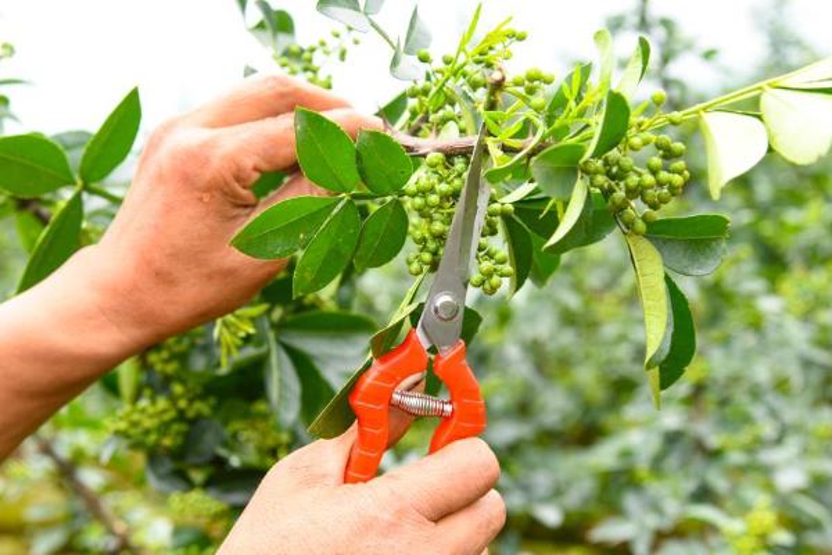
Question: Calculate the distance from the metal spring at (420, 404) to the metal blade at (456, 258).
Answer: 0.061 m

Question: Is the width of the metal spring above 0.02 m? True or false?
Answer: false

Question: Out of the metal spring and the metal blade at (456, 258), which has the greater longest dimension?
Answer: the metal blade

